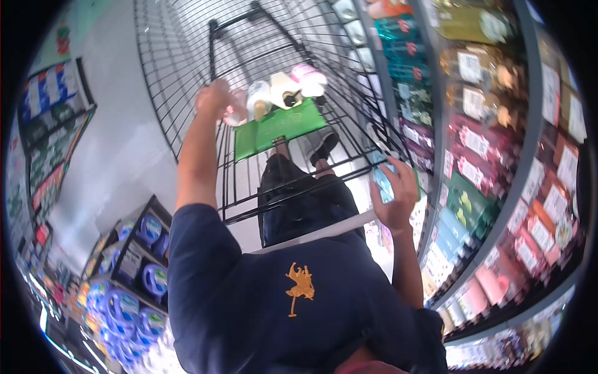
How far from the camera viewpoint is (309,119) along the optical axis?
1.639 ft

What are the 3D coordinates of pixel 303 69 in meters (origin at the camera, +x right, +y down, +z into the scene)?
(0.011, -0.397, 0.561)

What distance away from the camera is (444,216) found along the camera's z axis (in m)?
0.646

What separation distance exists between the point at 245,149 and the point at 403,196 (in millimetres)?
410

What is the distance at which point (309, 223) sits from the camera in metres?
0.521

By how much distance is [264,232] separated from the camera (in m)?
0.542

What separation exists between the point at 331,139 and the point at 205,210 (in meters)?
1.147

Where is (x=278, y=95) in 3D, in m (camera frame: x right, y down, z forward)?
(-0.063, -0.266, 0.513)

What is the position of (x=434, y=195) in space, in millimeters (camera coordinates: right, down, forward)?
(546, 34, 643)

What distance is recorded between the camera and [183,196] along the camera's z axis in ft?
0.783

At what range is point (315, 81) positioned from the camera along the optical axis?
50.5 cm

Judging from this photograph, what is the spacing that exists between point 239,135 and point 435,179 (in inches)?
28.01

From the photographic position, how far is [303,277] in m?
0.226

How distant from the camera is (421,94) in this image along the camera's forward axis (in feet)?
1.738

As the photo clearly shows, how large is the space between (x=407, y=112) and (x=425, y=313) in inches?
28.03

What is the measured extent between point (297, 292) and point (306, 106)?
49.2 centimetres

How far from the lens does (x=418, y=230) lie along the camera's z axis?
1.010 meters
